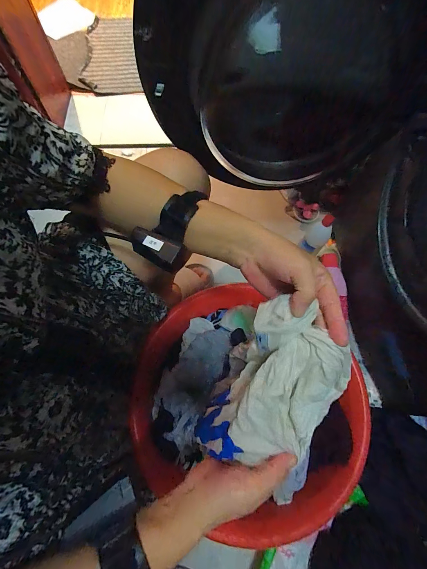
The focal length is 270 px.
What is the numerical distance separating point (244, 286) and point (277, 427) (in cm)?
39.0

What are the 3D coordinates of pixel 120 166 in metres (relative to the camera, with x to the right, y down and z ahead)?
(-0.113, -0.143, 0.322)

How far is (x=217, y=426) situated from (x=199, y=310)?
0.352m

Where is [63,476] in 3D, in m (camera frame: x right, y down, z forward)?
(-0.174, 0.224, 0.310)

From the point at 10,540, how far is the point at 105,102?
140.9 centimetres

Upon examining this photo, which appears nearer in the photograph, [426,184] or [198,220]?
[198,220]

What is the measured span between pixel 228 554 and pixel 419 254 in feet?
2.624

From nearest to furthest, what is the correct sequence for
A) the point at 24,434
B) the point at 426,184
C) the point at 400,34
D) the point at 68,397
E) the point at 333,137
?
1. the point at 24,434
2. the point at 68,397
3. the point at 400,34
4. the point at 426,184
5. the point at 333,137

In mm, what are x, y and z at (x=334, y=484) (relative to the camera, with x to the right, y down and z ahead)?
(232, 383, 509)

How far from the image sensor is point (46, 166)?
237 mm

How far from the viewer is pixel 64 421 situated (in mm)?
292

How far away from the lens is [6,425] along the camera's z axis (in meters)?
0.249

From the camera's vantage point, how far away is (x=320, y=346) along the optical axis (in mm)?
271

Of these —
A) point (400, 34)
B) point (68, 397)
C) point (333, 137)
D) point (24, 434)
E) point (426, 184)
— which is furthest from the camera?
point (333, 137)

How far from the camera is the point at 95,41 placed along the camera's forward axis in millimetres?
1235

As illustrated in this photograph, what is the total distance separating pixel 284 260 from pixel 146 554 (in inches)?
12.12

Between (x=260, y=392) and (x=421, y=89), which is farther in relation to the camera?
(x=421, y=89)

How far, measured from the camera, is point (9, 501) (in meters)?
0.265

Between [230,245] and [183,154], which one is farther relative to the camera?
[183,154]

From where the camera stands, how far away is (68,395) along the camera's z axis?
29.5 centimetres

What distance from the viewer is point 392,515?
57.6 cm

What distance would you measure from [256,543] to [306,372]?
42.1 cm

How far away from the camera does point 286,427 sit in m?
0.301
